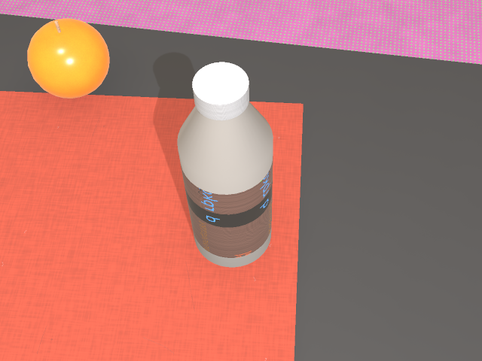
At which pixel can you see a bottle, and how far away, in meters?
[227,168], 0.369 meters

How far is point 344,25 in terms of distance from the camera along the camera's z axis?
1.863 metres

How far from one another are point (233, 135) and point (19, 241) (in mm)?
214

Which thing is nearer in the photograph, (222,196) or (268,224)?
(222,196)

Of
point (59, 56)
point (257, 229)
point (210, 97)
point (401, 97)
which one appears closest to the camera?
point (210, 97)

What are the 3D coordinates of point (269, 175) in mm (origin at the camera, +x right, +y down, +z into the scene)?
(18, -3, 401)

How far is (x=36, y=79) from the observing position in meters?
0.529

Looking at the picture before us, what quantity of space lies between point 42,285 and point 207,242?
12.3 cm

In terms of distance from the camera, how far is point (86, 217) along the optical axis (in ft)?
1.619

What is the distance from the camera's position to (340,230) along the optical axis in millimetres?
483

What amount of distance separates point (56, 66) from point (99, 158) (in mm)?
79

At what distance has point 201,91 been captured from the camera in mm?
344

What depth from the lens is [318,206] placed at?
0.495m

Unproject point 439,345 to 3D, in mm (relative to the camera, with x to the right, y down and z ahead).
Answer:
(131, 109, 434)

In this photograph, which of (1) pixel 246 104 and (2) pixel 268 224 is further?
(2) pixel 268 224

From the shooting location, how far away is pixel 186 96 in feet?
1.834

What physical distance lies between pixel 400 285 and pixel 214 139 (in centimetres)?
18.6

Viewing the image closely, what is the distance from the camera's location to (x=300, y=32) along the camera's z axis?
1854 millimetres
